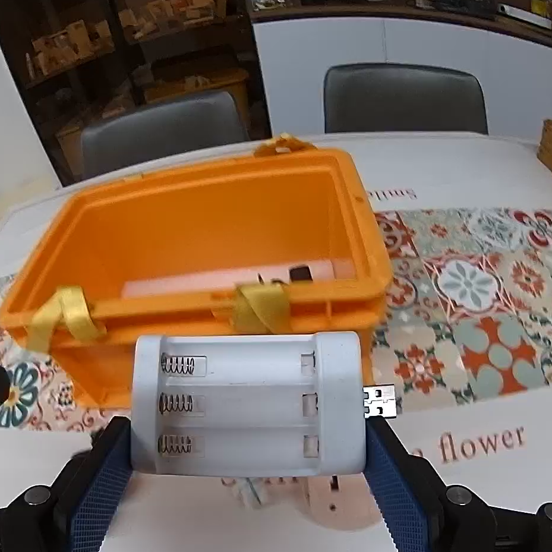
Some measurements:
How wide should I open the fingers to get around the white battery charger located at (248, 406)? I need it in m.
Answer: It measures about 0.047 m.
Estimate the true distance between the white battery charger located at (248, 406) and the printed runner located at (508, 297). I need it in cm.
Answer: I'd say 38.2 cm.
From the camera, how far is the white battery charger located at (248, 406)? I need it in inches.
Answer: 4.5 in, roughly.
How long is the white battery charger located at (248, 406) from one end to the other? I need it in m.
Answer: It's about 0.074 m long.
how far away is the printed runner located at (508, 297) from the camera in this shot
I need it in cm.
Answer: 34.3 cm, roughly.
